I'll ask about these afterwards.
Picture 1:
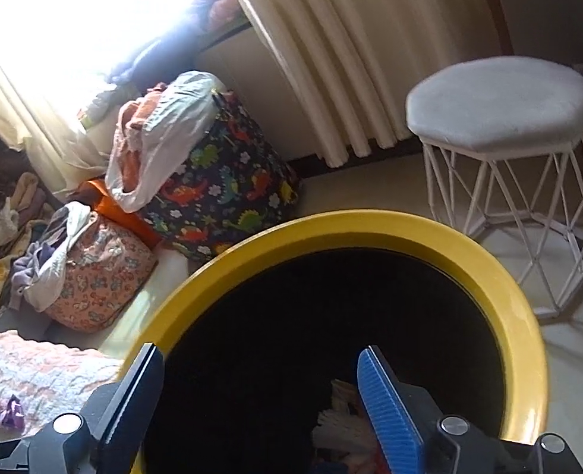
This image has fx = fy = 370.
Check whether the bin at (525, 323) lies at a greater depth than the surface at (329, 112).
no

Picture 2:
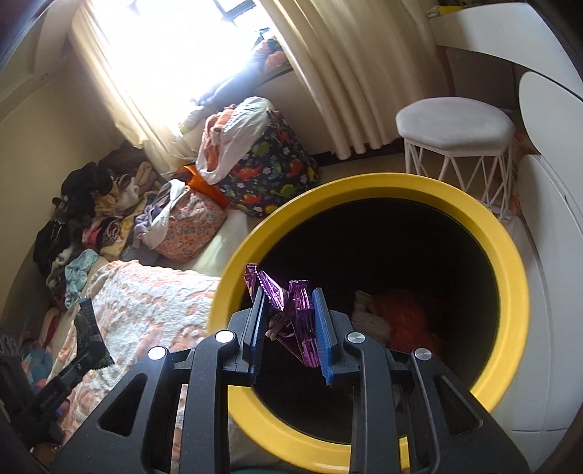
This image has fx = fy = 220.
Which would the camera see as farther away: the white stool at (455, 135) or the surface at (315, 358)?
the white stool at (455, 135)

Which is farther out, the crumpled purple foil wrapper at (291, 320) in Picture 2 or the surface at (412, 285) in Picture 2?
the surface at (412, 285) in Picture 2

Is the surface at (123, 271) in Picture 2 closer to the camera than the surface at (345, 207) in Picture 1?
yes

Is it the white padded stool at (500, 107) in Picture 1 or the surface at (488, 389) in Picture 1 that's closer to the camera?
the surface at (488, 389) in Picture 1

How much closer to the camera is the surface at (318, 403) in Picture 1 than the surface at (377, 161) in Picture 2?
76cm

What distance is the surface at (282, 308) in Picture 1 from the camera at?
30cm

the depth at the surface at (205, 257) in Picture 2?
133cm

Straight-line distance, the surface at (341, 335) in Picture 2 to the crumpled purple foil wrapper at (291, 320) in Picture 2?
3cm

